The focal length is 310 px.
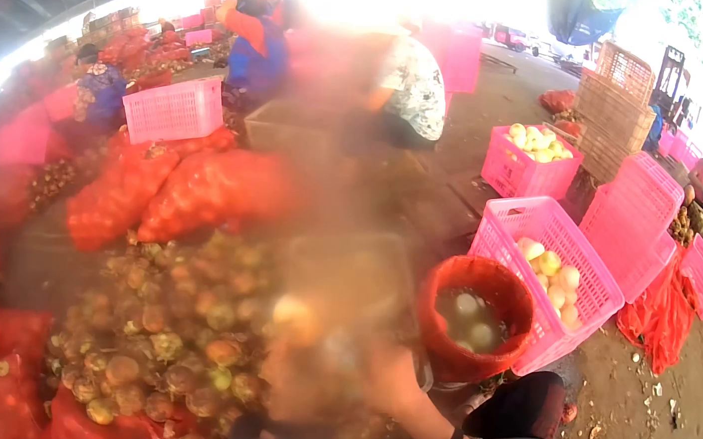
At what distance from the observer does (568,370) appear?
87.7 cm

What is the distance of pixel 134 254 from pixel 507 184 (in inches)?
67.79

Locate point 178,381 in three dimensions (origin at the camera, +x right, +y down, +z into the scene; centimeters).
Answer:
(-42.0, 40.7, 59.5)

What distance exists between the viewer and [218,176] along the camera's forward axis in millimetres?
1173

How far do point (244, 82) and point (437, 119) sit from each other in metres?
1.182

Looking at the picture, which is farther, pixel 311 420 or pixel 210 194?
pixel 210 194

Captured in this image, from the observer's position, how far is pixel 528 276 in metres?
0.739

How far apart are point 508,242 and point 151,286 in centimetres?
109.8

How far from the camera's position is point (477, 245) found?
3.237ft

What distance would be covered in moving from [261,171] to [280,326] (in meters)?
0.977

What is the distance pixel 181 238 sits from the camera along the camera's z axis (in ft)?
3.851

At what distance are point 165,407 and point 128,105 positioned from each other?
149.8cm

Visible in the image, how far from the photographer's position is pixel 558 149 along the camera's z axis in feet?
3.947

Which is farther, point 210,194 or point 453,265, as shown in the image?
point 210,194

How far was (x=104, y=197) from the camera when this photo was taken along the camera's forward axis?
3.401 ft

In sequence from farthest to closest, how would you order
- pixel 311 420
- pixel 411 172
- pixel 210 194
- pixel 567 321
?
pixel 411 172 → pixel 210 194 → pixel 567 321 → pixel 311 420

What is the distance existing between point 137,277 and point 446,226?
124.7 centimetres

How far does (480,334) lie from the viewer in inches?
30.16

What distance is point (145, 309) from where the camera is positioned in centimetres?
69.7

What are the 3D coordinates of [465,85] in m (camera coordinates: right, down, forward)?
(1.033, -1.176, 2.402)

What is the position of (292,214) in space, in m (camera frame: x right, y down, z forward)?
(-0.277, -0.024, 1.427)

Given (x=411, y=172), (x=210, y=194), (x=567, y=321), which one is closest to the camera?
(x=567, y=321)
